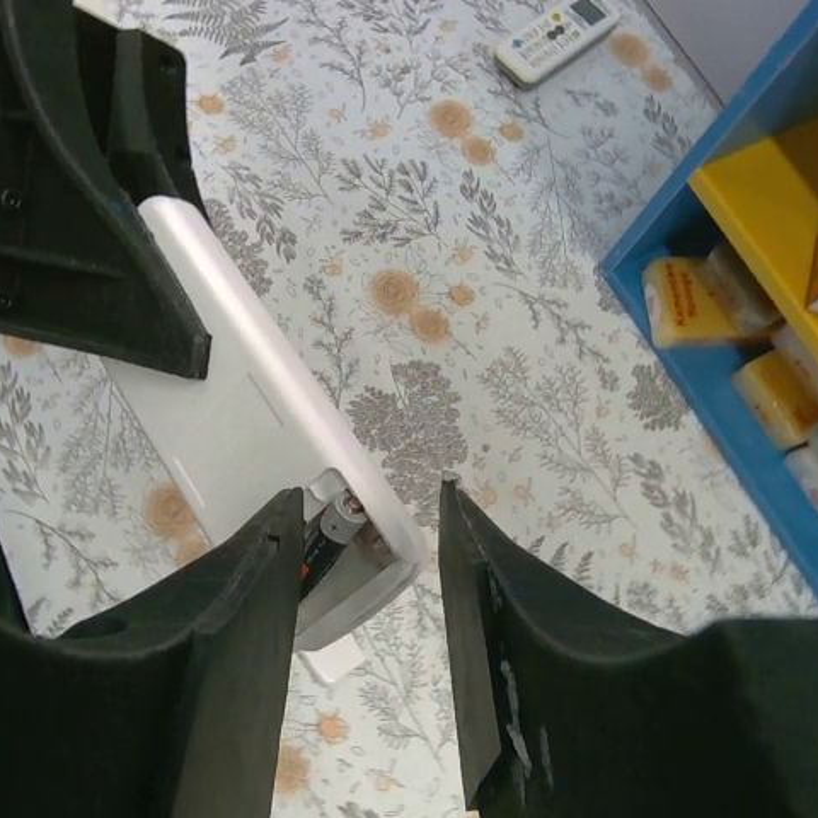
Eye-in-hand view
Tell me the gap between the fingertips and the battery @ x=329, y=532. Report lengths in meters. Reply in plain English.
0.024 m.
